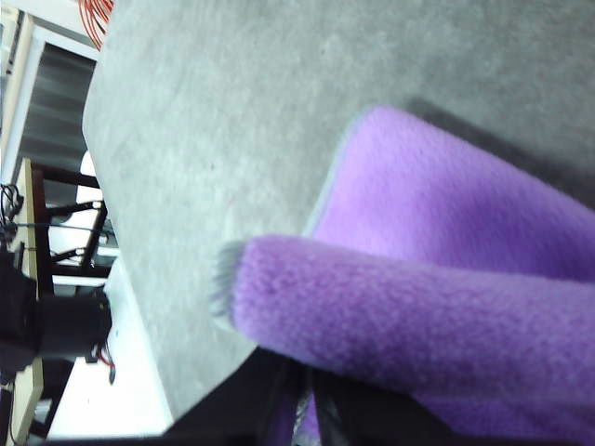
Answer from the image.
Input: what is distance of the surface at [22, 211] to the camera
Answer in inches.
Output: 45.6 in.
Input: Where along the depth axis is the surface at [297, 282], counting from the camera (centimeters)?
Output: 8.1 cm.
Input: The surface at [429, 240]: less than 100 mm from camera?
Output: No.
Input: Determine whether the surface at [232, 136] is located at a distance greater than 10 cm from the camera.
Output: Yes.
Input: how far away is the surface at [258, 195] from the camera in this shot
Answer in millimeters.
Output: 250 mm.
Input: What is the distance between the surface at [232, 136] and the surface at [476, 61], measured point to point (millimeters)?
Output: 172 mm.
